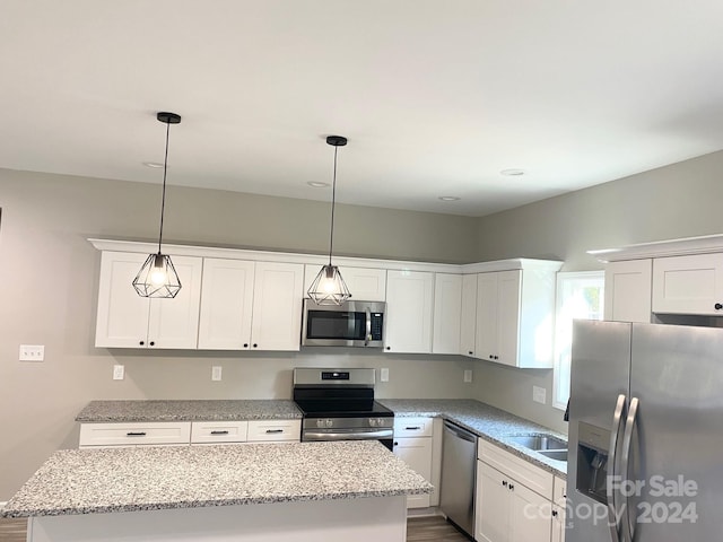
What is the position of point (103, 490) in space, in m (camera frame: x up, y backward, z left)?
(-0.92, -2.19, 1.08)

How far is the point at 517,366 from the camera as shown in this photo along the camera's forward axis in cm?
398

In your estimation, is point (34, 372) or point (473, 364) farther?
point (473, 364)

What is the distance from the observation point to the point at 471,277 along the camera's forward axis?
4.72 meters

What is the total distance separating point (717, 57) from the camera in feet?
5.96

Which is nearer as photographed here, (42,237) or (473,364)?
(42,237)

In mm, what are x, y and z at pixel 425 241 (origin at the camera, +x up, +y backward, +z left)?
(293, -5125, -625)

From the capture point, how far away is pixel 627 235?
3365mm

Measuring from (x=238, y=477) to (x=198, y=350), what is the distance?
2.13m

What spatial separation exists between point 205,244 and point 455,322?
2338mm

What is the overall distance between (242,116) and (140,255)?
6.16 ft

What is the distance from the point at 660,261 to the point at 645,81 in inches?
34.5

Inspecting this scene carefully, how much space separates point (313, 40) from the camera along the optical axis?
6.09ft

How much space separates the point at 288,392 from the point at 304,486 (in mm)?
2281

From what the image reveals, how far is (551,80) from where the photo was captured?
6.80 ft

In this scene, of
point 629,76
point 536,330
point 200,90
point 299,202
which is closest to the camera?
point 629,76

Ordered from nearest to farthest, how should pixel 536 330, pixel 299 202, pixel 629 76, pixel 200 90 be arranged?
pixel 629 76
pixel 200 90
pixel 536 330
pixel 299 202

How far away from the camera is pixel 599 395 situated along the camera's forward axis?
2387 millimetres

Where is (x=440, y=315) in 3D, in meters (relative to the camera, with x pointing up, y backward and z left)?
(-0.41, -4.75, -0.71)

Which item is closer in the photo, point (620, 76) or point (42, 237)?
point (620, 76)

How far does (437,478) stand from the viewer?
4.36m

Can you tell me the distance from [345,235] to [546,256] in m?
1.79

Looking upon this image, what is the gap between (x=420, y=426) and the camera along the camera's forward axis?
4.33 metres
